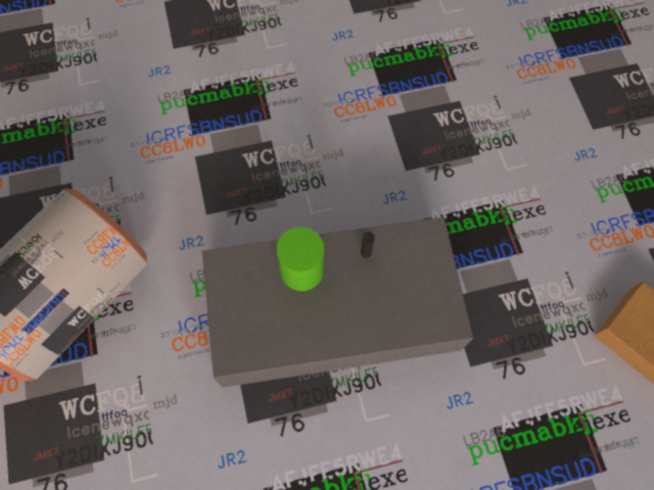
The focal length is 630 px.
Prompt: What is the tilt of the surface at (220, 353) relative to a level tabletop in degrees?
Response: about 0 degrees

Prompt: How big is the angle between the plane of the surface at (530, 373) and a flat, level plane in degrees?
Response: about 0 degrees

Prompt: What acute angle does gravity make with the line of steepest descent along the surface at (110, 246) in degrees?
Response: about 45 degrees

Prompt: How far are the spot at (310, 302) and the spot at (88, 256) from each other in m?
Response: about 0.143 m

